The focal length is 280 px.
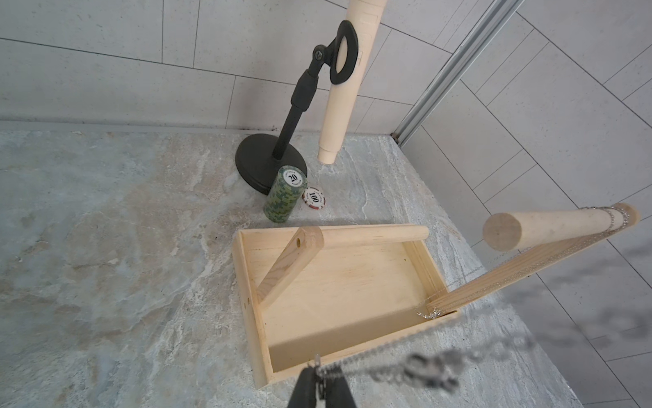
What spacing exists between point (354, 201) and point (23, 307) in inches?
15.73

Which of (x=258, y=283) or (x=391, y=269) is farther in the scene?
(x=391, y=269)

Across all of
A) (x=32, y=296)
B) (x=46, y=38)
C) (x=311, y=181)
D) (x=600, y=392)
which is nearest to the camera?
(x=32, y=296)

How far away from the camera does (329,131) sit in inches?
13.48

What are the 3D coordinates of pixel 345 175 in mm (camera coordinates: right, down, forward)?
(33, -45, 499)

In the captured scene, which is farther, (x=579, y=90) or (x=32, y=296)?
(x=579, y=90)

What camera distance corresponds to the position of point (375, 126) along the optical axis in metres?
0.64

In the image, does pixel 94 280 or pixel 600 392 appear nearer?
pixel 94 280

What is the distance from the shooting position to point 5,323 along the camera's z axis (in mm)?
200

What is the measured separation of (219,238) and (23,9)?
10.90 inches

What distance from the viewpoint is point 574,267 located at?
1.662 ft

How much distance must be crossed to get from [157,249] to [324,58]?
10.20 inches

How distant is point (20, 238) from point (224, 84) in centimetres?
28.6

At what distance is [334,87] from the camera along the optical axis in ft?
1.03

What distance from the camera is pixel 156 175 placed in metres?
0.33

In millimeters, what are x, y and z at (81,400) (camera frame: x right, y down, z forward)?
(-184, 138, 195)

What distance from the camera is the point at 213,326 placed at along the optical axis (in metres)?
0.27

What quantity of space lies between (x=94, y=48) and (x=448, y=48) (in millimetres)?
567

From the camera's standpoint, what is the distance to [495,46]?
0.57 m

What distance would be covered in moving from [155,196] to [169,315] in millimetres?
129

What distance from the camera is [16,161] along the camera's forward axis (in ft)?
0.87

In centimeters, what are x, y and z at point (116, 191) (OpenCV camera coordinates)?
(-22.7, -1.3, 29.5)

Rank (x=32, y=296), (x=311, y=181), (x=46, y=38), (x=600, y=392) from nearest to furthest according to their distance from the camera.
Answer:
(x=32, y=296) < (x=46, y=38) < (x=311, y=181) < (x=600, y=392)
